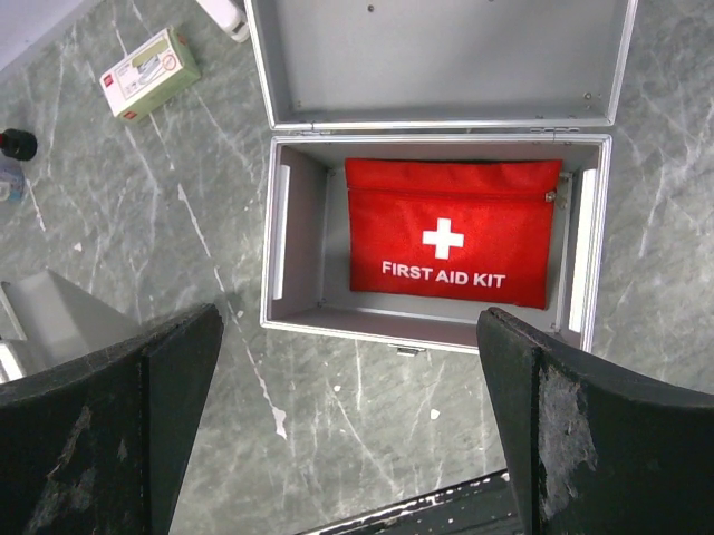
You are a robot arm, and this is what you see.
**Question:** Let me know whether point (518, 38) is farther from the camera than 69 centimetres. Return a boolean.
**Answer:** false

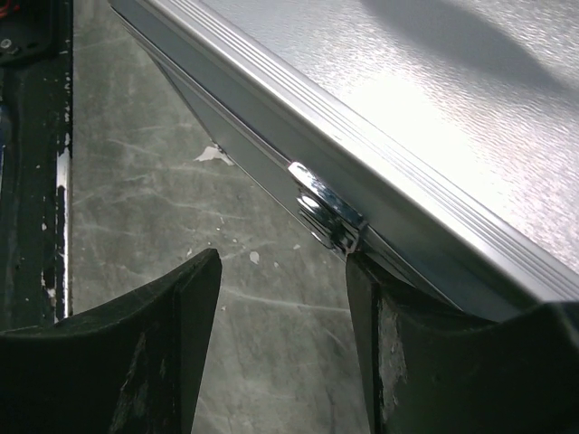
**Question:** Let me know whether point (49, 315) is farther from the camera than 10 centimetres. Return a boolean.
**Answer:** true

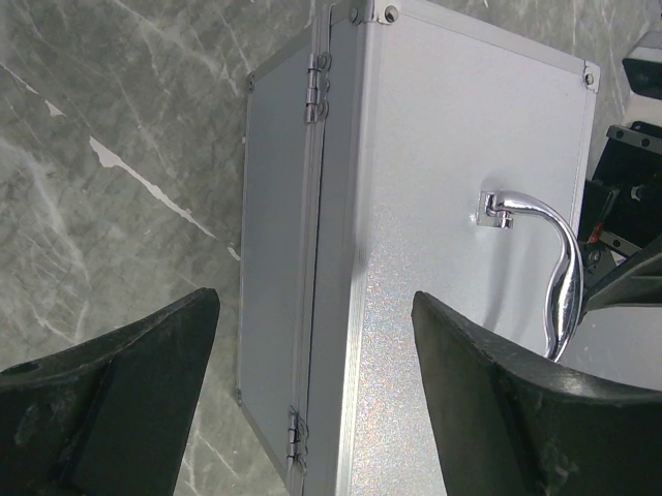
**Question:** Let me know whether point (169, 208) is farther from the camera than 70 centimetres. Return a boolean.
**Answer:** false

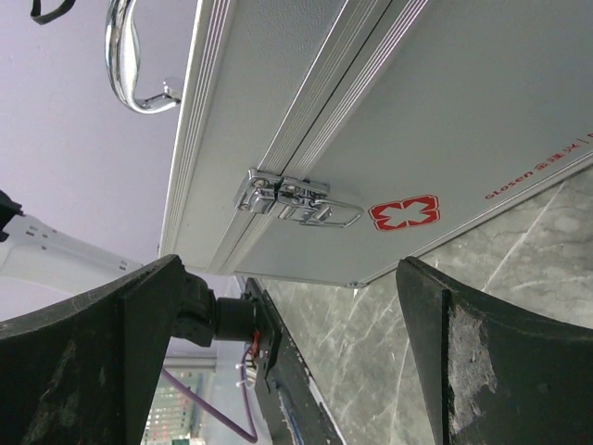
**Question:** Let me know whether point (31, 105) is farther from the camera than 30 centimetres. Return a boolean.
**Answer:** true

